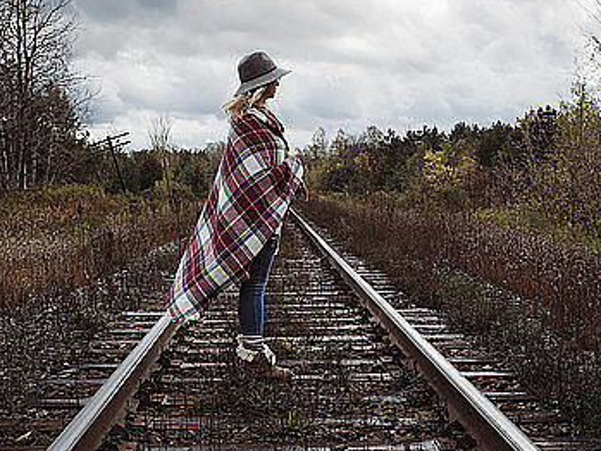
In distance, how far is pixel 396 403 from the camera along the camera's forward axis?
4709mm

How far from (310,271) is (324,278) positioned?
0.75m

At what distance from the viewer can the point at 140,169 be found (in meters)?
36.1

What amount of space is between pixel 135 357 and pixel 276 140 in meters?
1.61

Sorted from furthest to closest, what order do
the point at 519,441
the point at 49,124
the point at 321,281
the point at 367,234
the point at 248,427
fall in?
the point at 49,124, the point at 367,234, the point at 321,281, the point at 248,427, the point at 519,441

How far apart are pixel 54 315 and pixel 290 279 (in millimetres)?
3328

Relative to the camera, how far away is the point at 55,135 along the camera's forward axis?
2911 centimetres

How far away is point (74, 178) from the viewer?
32192 mm

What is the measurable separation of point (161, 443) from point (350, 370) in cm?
174

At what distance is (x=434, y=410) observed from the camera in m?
4.50

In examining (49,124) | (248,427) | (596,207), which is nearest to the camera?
(248,427)

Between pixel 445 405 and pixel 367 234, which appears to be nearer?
pixel 445 405

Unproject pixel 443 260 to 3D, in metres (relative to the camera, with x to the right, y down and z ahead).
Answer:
(1.82, 0.45, 10.53)

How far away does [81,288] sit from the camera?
9.21 metres

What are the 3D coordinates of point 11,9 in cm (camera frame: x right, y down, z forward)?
(-887, -662, 2532)

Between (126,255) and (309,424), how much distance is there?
8.11m

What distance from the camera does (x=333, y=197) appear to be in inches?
1438

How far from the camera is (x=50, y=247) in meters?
11.1

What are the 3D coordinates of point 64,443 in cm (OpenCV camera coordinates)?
(-98, 91, 348)

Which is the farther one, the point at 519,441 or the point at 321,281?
the point at 321,281

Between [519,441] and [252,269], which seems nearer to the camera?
[519,441]

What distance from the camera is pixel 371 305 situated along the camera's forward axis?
24.8 ft

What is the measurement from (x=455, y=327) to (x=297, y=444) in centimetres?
328
